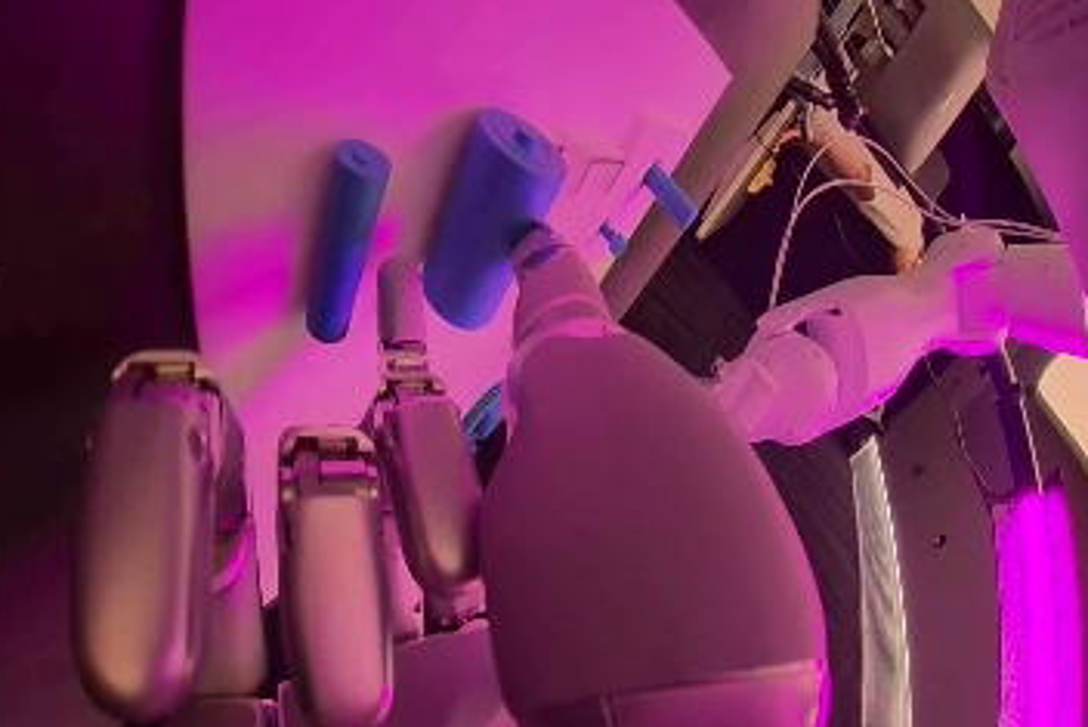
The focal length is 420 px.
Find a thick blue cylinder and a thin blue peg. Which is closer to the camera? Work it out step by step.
Thick blue cylinder: pixel (493, 211), depth ≈ 12.7 cm
Thin blue peg: pixel (341, 233), depth ≈ 9.7 cm
Depths: 9.7 < 12.7
Answer: thin blue peg
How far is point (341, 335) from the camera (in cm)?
12.2
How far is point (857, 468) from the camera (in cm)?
245.9
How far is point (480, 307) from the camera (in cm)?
15.3
